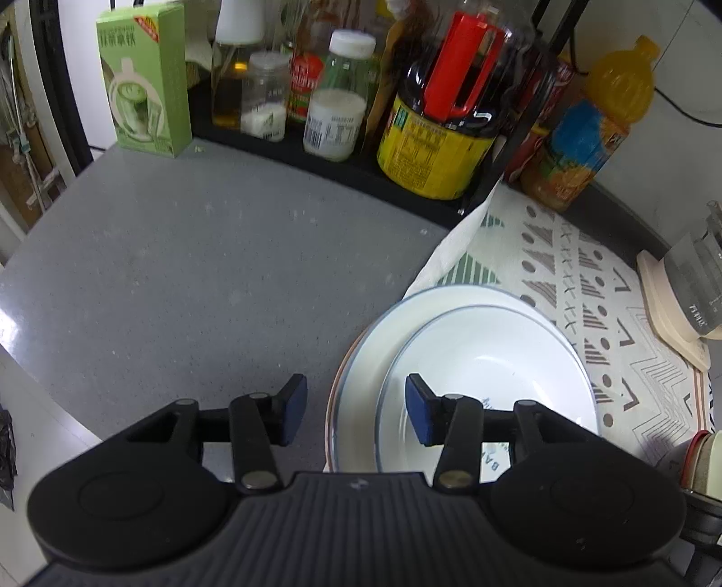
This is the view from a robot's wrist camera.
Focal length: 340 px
**Report the depth value at the larger plate @ (361, 361).
a) 6.9 inches b) 4.4 inches c) 17.4 inches d) 11.0 inches**
a

**please estimate depth for the bench @ (181, 270)
a) 13.7 inches b) 20.5 inches c) 6.1 inches d) 9.1 inches**
d

**Work out whether the smaller plate @ (487, 361) or the point at (321, 72) is the more distant one.
a) the point at (321, 72) b) the smaller plate @ (487, 361)**
a

**Compute the depth of the point at (330, 34) in camera coordinates.
a) 14.1 inches b) 9.0 inches**
b

**Please determine whether the point at (622, 423) is closer to the camera than the point at (637, 230).
a) Yes b) No**
a

